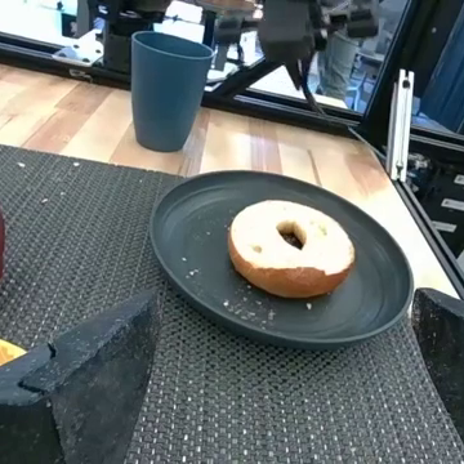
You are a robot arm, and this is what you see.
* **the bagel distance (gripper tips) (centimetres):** 16.7
